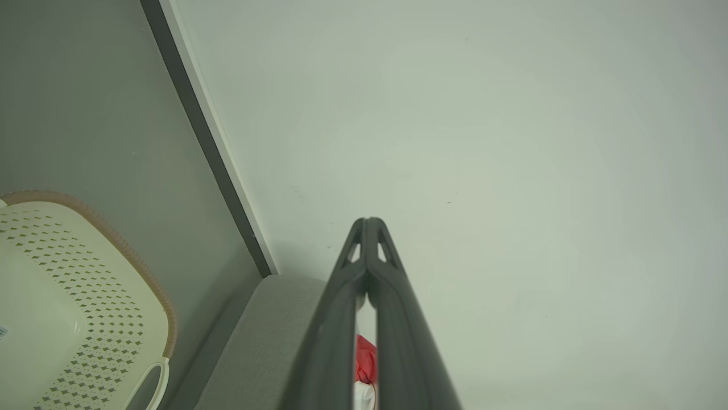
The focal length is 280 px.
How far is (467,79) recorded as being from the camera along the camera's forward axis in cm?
53.5

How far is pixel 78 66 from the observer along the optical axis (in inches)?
15.79

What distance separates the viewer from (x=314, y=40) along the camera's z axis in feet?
1.677

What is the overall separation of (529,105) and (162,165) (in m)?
0.763

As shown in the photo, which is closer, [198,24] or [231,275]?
[198,24]

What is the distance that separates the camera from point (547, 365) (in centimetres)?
92.2

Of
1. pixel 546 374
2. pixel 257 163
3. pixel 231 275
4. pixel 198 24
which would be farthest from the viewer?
pixel 546 374

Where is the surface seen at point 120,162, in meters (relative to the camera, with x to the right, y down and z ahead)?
(-0.438, -0.096, 0.473)

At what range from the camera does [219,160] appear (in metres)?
0.653

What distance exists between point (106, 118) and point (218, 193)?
311 mm

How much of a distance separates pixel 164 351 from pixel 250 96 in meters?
0.490

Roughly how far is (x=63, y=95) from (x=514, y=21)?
739 mm

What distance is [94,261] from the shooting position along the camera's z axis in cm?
32.2

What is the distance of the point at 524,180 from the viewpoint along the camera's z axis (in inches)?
25.13

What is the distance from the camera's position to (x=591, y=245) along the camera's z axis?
67.5 centimetres

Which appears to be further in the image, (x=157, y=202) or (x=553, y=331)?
(x=553, y=331)

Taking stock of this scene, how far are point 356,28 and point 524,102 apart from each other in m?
0.357

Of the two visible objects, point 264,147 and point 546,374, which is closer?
point 264,147

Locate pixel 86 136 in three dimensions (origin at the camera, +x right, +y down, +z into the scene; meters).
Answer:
(-0.447, -0.127, 0.416)

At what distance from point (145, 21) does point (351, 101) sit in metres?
0.435

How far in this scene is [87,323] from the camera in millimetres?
384

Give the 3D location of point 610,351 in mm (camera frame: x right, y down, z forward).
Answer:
(782, 435, 845)

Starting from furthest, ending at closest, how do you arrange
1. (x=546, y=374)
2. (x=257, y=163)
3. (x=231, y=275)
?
(x=546, y=374), (x=231, y=275), (x=257, y=163)
